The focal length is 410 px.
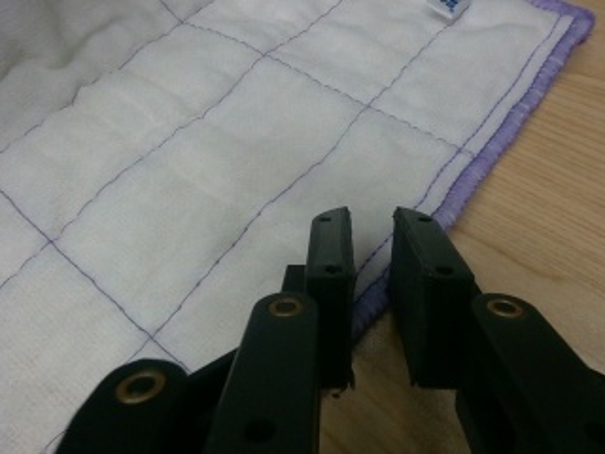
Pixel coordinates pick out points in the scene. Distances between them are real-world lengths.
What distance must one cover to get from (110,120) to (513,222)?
0.457 feet

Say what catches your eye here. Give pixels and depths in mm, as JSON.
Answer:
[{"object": "cloth", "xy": [165, 142], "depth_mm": 143}]

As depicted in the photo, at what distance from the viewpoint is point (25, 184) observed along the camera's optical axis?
13.9cm

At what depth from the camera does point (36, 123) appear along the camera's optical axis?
0.502 feet

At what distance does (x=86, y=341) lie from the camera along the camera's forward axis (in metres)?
0.110

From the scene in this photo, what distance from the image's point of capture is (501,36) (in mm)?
149

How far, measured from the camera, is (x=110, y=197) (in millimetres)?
133

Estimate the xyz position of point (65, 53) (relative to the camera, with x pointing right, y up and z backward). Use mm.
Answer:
(-96, 70, -173)

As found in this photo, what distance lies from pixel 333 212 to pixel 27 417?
8.8 cm

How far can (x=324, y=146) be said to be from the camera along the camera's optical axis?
0.447 feet

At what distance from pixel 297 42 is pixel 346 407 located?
0.135 m

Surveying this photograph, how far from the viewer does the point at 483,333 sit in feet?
0.201

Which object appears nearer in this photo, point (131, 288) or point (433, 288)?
point (433, 288)

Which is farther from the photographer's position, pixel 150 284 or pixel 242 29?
pixel 242 29

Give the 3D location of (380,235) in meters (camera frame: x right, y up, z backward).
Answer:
(0.023, -0.002, -0.117)

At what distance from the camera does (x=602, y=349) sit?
0.097 m

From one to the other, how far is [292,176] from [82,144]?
75mm

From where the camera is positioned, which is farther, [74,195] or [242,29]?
[242,29]
